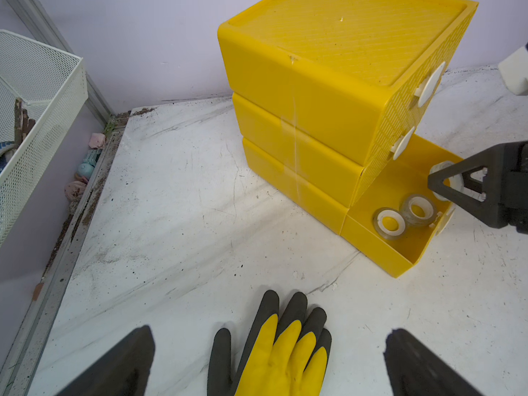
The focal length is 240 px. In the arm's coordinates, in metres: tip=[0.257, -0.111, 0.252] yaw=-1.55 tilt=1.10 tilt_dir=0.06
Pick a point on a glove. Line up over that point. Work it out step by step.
Glove: pixel (279, 373)
Spot straight below the gripper: (285, 375)
Error right in the image ≈ -0.006 m
Error up in the image ≈ 0.002 m
Image right, in the arm's axes = (cos(yaw), sin(yaw)) = (cos(-1.55), sin(-1.55)) = (0.021, -1.000)
Image up, in the arm's axes = (-sin(yaw), cos(yaw)) = (1.000, 0.021)
Move = error right × image right + error up × image up = -0.006 × (0.021, -1.000) + 0.002 × (1.000, 0.021) = (0.002, 0.006) m
New position = tip + move = (0.257, -0.111) + (0.002, 0.006) = (0.259, -0.105) m
Distance to move = √(0.002² + 0.006²) = 0.006 m
Lined up before the move (within 0.02 m)? 0.006 < 0.02, so yes
